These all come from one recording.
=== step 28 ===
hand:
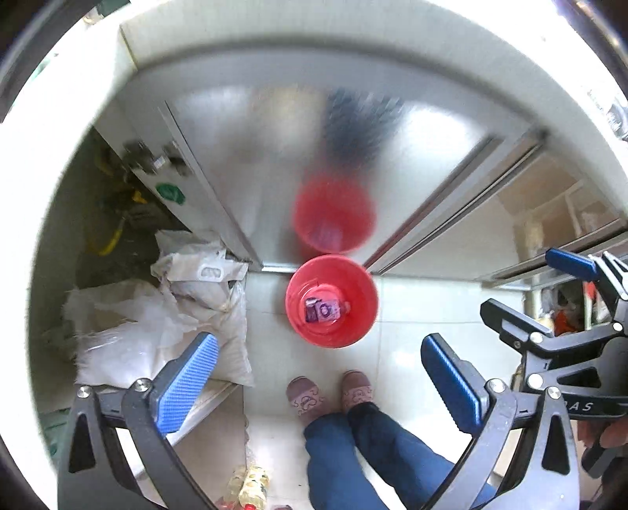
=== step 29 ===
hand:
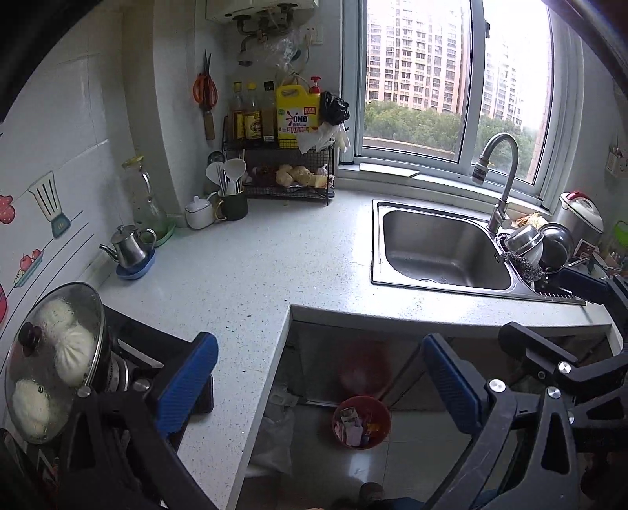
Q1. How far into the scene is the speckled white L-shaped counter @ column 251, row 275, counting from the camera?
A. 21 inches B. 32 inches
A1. A

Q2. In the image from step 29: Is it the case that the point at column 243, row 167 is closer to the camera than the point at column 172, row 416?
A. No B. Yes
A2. A

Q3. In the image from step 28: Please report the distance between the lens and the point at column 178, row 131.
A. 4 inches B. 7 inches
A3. B

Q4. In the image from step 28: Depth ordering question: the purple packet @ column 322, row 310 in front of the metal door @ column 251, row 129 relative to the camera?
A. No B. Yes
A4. A

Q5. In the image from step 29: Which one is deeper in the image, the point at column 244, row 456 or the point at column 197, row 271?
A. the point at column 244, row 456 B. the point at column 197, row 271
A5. B

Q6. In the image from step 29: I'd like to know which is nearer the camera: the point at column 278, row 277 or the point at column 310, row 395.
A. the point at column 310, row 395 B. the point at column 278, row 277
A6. B

